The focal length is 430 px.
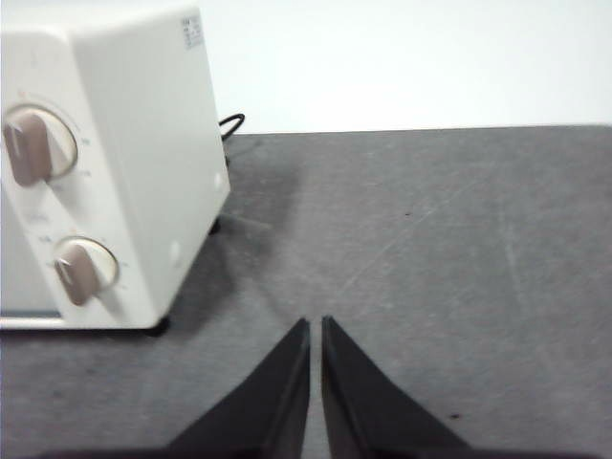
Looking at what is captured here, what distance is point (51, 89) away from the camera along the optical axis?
20.6 centimetres

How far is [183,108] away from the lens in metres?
0.323

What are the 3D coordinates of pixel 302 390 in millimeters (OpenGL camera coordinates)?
(-3, -38, -100)

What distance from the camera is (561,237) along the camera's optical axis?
39.9 cm

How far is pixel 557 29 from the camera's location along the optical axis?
0.609 m

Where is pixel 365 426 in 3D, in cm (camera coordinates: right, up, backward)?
(0.9, -3.3, -7.1)

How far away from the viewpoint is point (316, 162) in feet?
1.948

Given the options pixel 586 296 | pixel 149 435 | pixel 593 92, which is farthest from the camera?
pixel 593 92

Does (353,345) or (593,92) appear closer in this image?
(353,345)

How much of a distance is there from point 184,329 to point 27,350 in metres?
0.108

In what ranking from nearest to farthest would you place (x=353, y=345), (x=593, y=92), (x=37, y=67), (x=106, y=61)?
(x=353, y=345) → (x=37, y=67) → (x=106, y=61) → (x=593, y=92)

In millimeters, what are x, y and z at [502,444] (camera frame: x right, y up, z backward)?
(101, -115, -231)

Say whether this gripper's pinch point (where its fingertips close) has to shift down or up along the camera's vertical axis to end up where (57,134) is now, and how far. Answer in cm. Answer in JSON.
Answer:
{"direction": "up", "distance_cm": 7.7}

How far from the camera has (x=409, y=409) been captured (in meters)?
0.075

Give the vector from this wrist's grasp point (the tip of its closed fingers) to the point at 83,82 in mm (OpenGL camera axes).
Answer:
(-110, 99, -82)

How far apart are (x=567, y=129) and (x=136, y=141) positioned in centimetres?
65.0

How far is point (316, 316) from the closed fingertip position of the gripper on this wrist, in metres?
0.204

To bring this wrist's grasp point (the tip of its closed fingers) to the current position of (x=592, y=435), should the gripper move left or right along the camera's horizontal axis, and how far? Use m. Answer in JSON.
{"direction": "right", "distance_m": 0.149}

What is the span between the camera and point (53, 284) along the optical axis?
26.8cm

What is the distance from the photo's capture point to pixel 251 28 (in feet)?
2.078

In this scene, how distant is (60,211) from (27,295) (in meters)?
0.079

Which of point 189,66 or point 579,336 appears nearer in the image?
point 579,336

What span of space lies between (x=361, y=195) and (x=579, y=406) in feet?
0.993

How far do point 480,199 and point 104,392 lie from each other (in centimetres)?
39.6

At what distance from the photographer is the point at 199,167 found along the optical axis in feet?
1.167

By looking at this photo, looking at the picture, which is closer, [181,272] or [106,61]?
[106,61]

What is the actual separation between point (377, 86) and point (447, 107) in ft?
0.377
